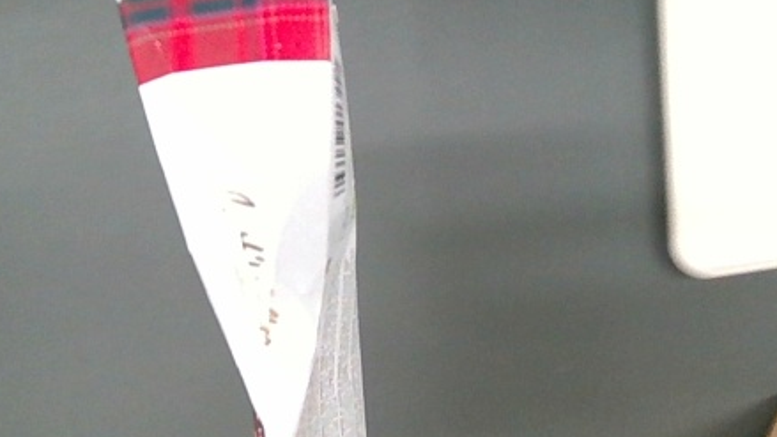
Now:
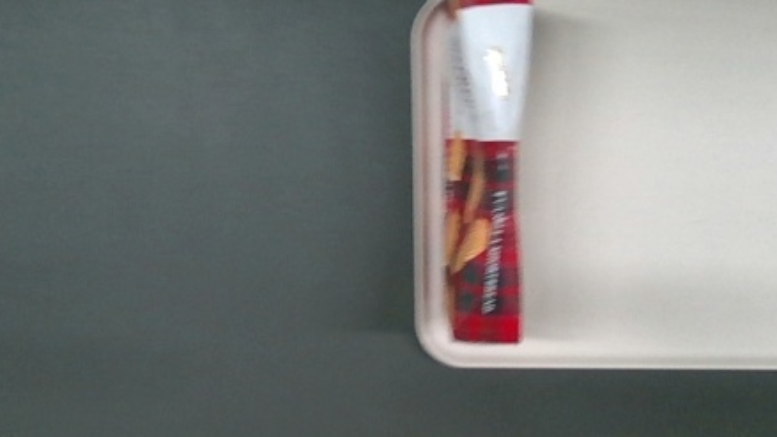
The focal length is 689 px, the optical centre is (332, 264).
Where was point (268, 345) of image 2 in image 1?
[539, 281]
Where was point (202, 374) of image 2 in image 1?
[478, 317]
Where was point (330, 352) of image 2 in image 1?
[596, 278]
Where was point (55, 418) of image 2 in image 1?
hidden
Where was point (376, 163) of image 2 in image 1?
[631, 100]
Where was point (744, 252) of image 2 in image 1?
out of view
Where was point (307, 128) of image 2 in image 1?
[567, 76]
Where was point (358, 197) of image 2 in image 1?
[616, 133]
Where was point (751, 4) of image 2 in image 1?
out of view
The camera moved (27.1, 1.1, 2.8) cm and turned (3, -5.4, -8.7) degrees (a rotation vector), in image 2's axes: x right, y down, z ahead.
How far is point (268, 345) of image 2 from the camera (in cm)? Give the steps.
In image 1: (539, 281)
Lens distortion: small
Without the rotation = (539, 281) rotated by (-3, 5.4, 8.7) degrees = (605, 356)
Parallax in x = 605 - 268 = 337 px
Pixels from centre = 605 - 332 = 273 px
Depth = (focal length · move right - pixels from centre · move ahead) / parallax = (689 · 27.1 - 273 · 2.8) / 337 = (18671.9 - 764.4) / 337 = 17907.5 / 337 = 53.1 cm
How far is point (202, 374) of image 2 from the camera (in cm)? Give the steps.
In image 1: (478, 317)
Lens distortion: small
Without the rotation = (478, 317) rotated by (-3, 5.4, 8.7) degrees = (535, 382)
Parallax in x = 535 - 202 = 333 px
Pixels from centre = 535 - 332 = 203 px
Depth = (focal length · move right - pixels from centre · move ahead) / parallax = (689 · 27.1 - 203 · 2.8) / 333 = (18671.9 - 568.4) / 333 = 18103.5 / 333 = 54.4 cm
